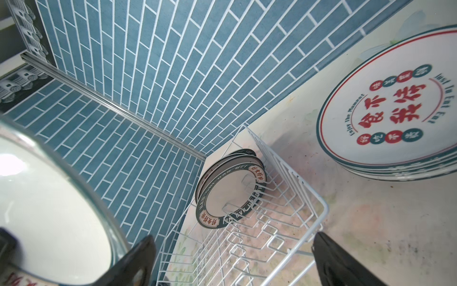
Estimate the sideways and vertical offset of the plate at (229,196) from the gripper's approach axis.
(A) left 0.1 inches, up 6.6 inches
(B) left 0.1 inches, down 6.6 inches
B

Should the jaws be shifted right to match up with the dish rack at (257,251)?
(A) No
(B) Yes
B

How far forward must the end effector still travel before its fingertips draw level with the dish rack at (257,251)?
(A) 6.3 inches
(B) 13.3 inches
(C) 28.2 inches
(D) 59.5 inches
A

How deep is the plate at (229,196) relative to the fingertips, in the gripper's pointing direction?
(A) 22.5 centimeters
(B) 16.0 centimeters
A

